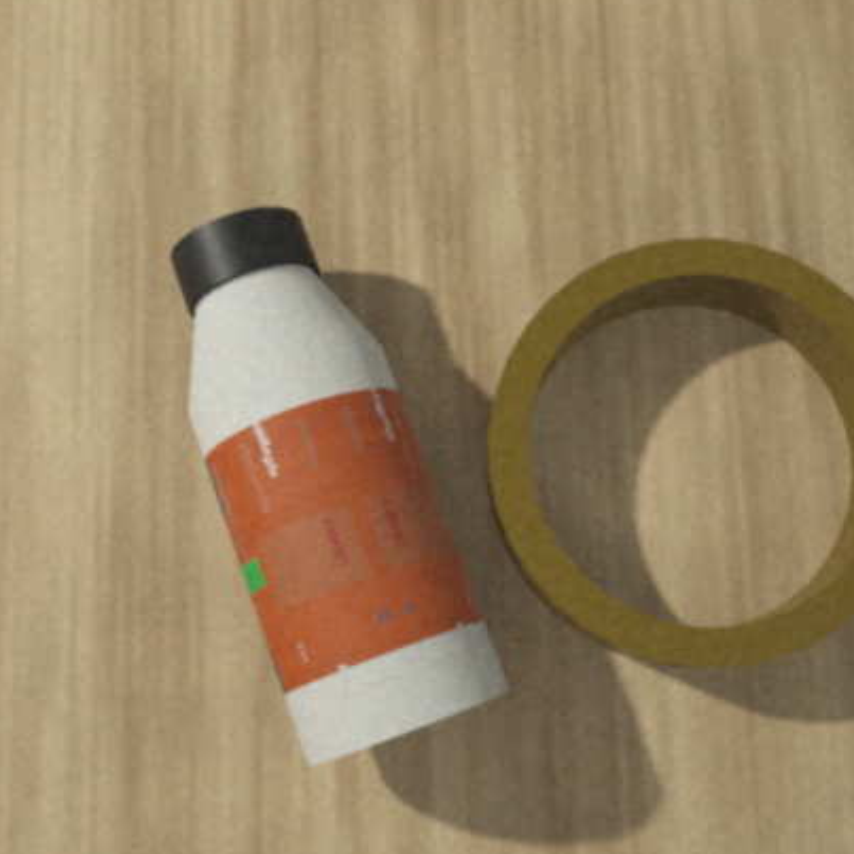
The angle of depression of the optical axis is 79°.
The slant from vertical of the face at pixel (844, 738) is 90°.
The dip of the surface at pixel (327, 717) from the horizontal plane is 39°.
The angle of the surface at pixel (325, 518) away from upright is 88°.
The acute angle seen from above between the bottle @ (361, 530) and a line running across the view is 70°.
